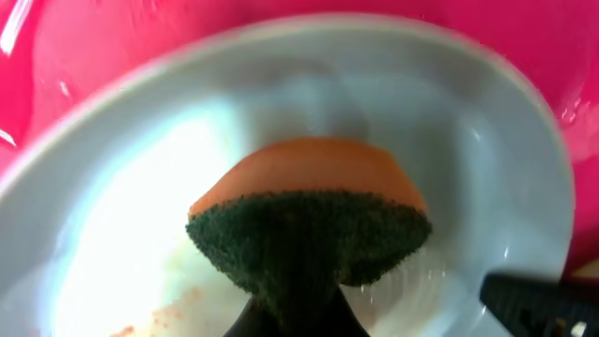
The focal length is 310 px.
Compute the depth of the spot at pixel (59, 242) in camera coordinates. Answer: It's about 81mm away.
Calculate the distance from the spot at pixel (424, 90) to the spot at pixel (380, 61). Answer: Straight line: 18mm.
Estimate the true distance between the spot at pixel (483, 106) and the spot at pixel (480, 53). Answer: roughly 17mm
Along the viewing direction, how far away is the spot at pixel (424, 90)? Answer: Close to 92mm.
What depth would a depth sensor at the camera report for the spot at pixel (572, 259)? Answer: 152mm or so.
